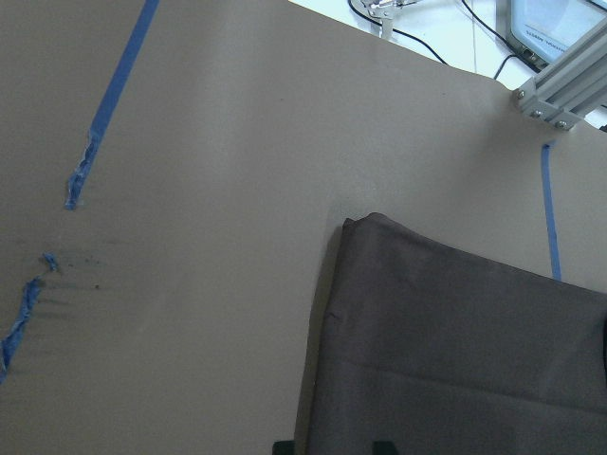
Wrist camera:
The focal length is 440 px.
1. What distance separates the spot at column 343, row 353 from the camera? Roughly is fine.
30 centimetres
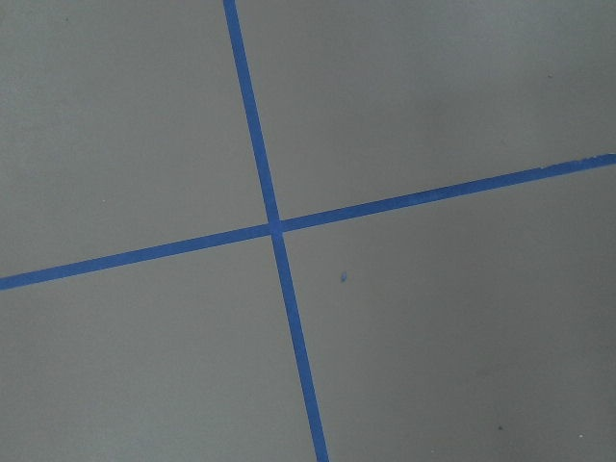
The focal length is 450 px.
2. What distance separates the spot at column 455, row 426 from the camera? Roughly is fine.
38 centimetres
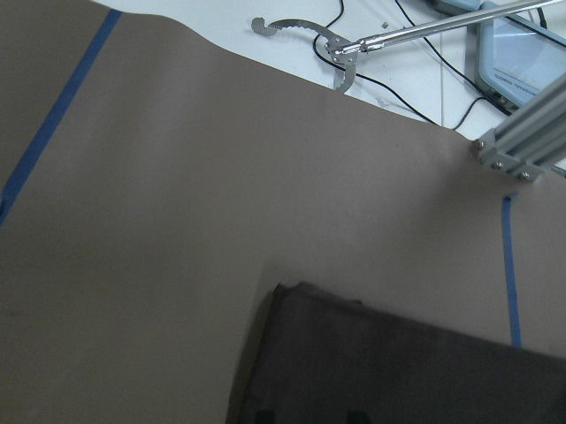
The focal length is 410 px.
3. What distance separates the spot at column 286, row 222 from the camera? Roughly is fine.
32 centimetres
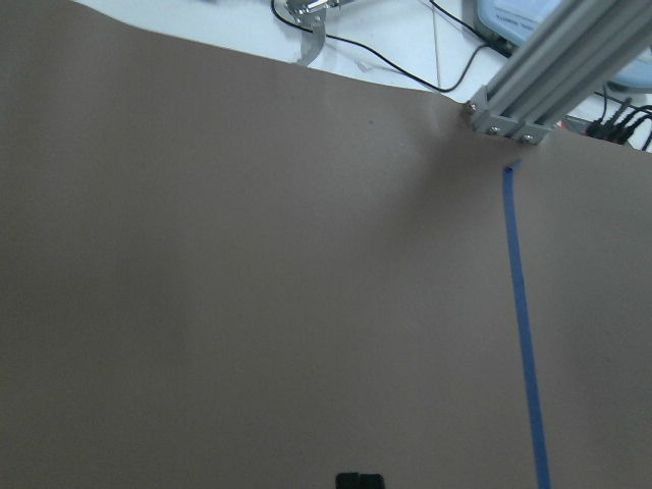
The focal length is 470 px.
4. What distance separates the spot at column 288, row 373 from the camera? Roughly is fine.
29 centimetres
